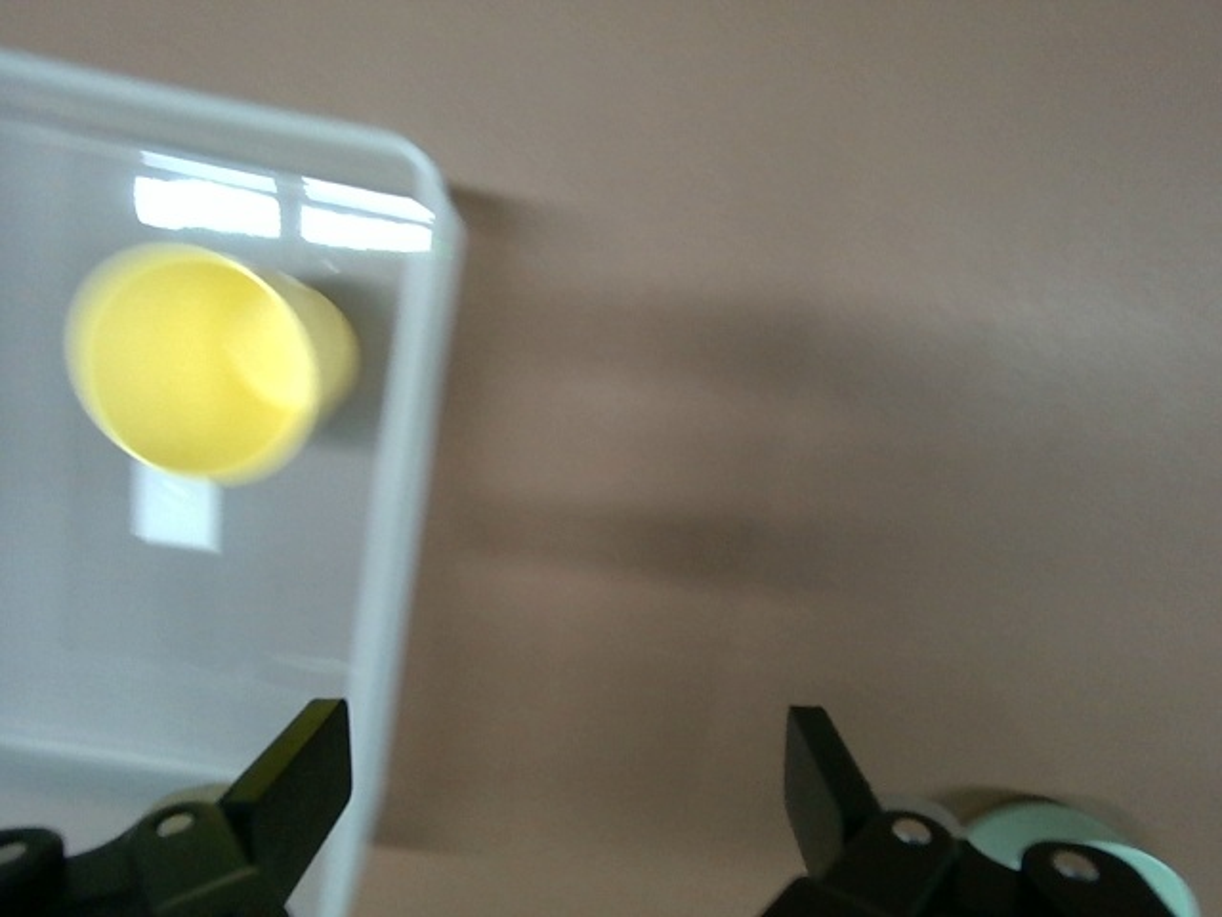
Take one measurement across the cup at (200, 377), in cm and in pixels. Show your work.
Real size ≈ 8.2 cm
Endpoints: (168, 472), (240, 264)
Size in pixels = √((240 - 168)² + (472 - 264)²) = 220 px
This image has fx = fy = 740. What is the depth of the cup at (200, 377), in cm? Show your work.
Depth = focal length · real size / size in pixels = 740 · 8.2 / 220 = 27.6 cm
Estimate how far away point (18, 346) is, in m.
0.321
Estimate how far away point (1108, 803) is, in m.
0.396
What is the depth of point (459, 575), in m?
0.353
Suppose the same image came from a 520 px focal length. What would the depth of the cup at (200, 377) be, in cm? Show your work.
Depth = focal length · real size / size in pixels = 520 · 8.2 / 220 = 19.4 cm
